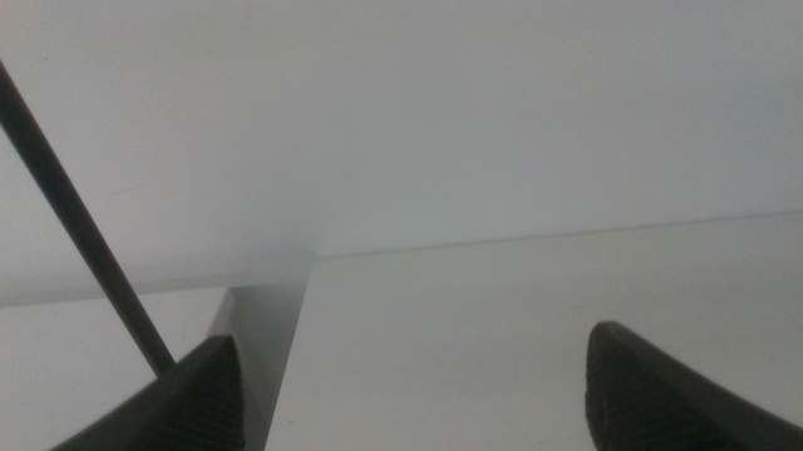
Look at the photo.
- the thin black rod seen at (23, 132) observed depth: 0.323 meters
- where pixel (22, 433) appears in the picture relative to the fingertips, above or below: below
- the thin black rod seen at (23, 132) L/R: left
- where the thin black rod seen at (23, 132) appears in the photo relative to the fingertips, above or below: above
